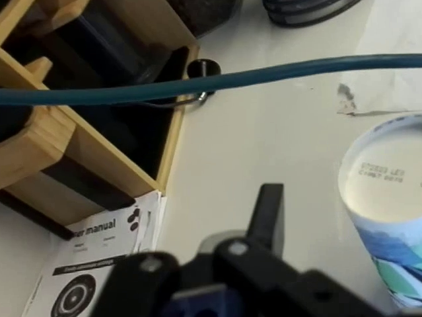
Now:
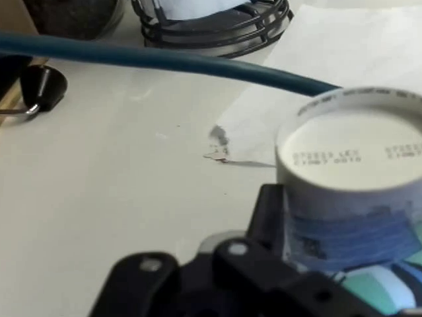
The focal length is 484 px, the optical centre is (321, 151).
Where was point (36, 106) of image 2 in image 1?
[204, 93]
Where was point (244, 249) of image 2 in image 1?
on the gripper
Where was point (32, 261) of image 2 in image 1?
[236, 213]
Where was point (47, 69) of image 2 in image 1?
[203, 61]
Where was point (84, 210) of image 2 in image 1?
[260, 171]
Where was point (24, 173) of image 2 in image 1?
[211, 148]
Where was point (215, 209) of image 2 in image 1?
hidden
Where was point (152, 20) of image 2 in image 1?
out of view
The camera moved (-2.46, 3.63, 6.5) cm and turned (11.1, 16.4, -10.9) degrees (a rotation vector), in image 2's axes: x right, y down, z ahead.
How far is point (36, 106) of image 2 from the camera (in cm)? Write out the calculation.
Match in image 1: (204, 93)
Lens distortion: small
With the camera's turn undone = (204, 93) rotated by (-11.1, -16.4, 10.9) degrees = (50, 148)
Shift in y = 148 − 106 = 42 px
Pixels from centre = 148 − 151 = -3 px
Depth = (focal length × move down − pixels from centre × move ahead) ÷ shift = (484 × 3.63 − (-3) × 6.5) ÷ 42 = (1756.92 − (-19.5)) ÷ 42 = 1776.42 ÷ 42 = 42.3 cm
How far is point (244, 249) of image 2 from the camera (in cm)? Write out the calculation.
Match in image 1: it moves with the camera, so can't triangulate
Depth by eye ≈ 11.4 cm
